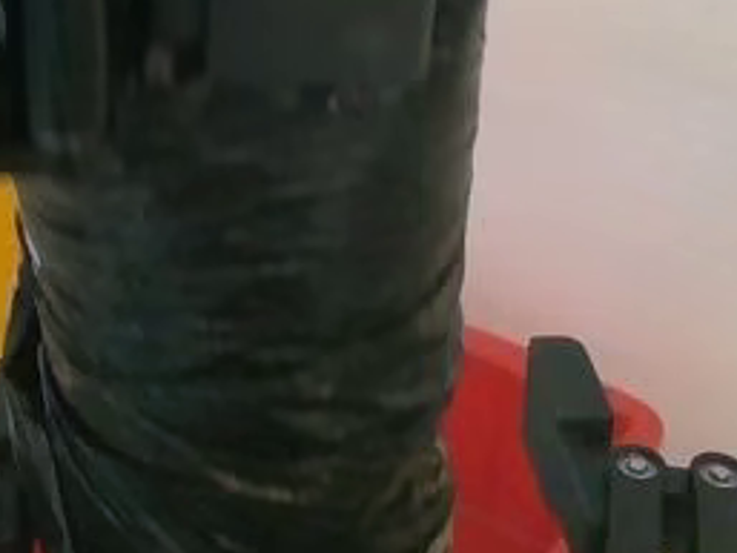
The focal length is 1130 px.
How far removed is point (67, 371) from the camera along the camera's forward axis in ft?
0.397

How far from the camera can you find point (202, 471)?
12.0cm

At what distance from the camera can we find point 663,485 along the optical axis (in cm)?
13.9

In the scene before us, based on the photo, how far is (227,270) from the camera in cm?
10.6

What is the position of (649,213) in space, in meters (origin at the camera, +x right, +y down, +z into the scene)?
(0.102, -0.024, 0.430)

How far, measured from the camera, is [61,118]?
89 millimetres

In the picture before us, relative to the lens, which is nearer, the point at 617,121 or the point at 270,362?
the point at 270,362

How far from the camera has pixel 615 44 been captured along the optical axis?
1.333ft

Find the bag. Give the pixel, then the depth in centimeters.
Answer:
[236, 302], 10.8 centimeters

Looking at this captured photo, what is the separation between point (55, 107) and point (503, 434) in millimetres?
354

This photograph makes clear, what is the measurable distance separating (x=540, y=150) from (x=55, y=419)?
338 millimetres

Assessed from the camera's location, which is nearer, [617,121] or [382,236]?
[382,236]

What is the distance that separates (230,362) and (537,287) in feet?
1.205

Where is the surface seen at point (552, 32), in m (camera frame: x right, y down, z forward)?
(0.067, -0.090, 0.418)

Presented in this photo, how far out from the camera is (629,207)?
17.08 inches

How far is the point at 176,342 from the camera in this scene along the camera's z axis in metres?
0.111
